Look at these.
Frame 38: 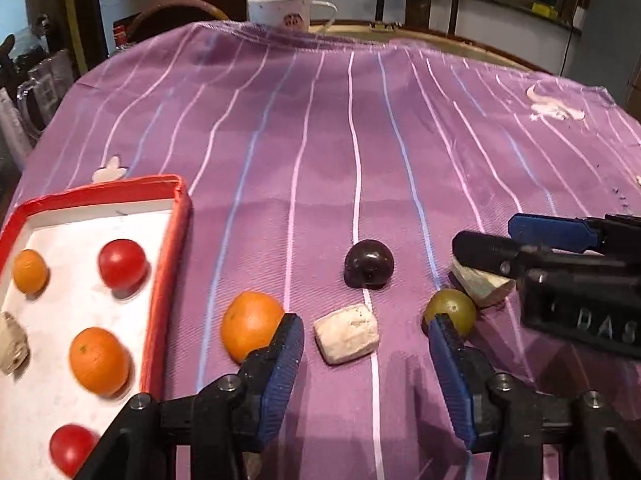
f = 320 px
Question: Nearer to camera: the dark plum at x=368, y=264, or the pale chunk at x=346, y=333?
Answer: That would be the pale chunk.

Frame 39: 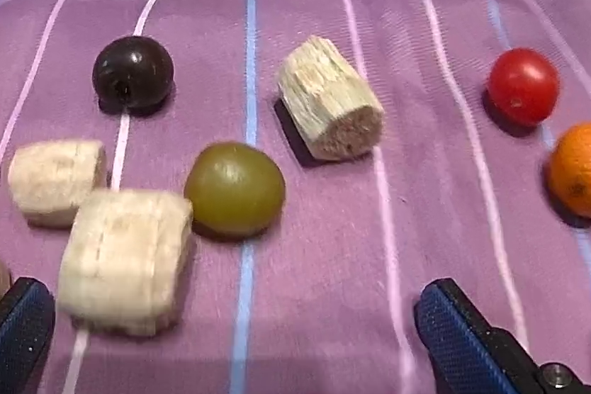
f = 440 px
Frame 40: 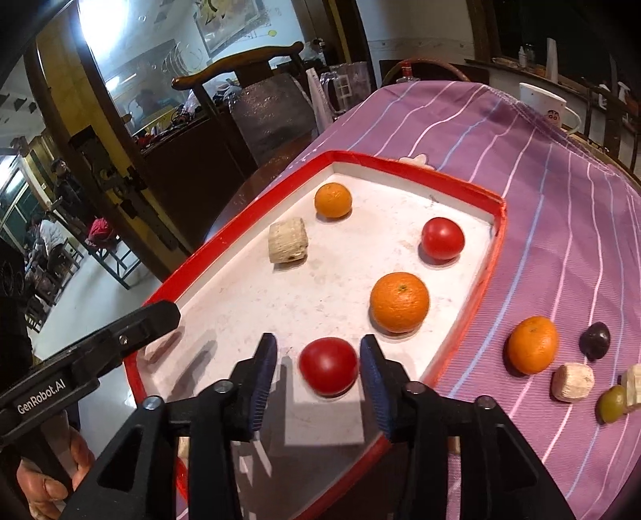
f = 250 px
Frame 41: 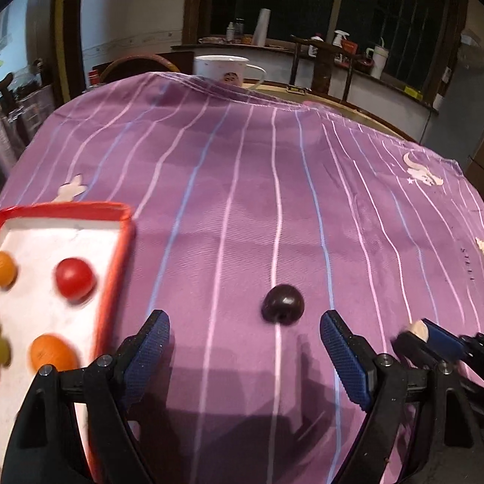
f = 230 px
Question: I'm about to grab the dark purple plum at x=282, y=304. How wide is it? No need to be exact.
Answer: That'd be about 28 millimetres.

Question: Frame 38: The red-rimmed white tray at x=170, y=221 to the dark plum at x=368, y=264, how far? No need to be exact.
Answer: About 118 millimetres apart.

